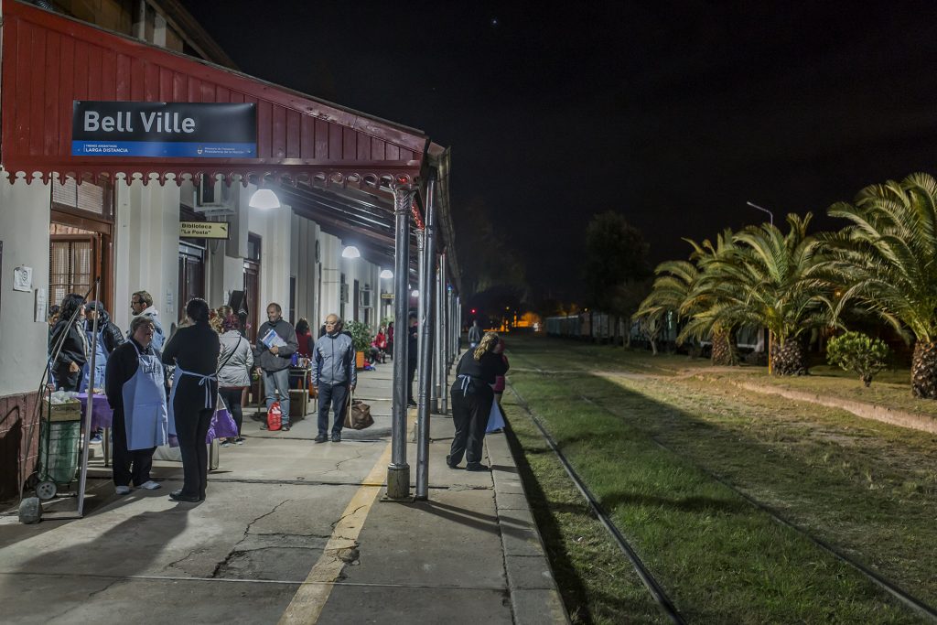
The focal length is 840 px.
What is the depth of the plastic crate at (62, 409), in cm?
735.9
